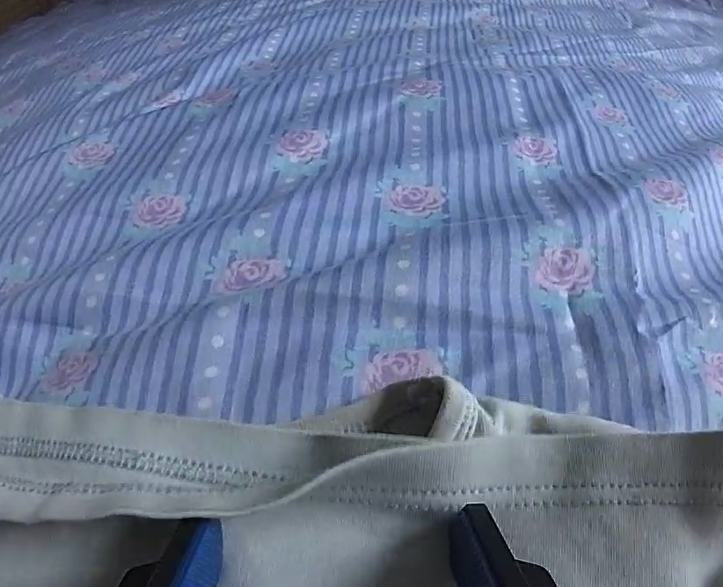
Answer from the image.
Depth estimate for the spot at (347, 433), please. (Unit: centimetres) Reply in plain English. The distance from the camera to the spot at (347, 433) is 13.1cm.
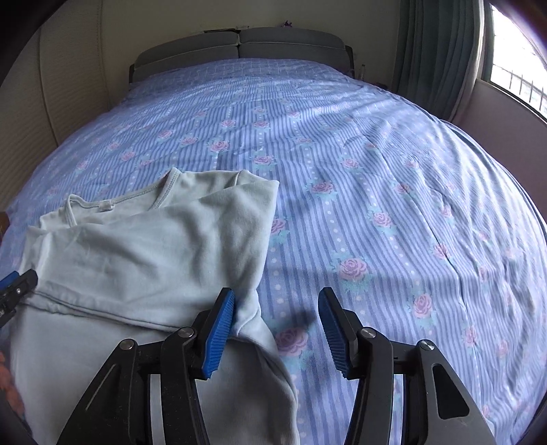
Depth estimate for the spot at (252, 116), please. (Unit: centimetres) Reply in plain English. The distance from the camera to the spot at (252, 116) is 29.5cm.
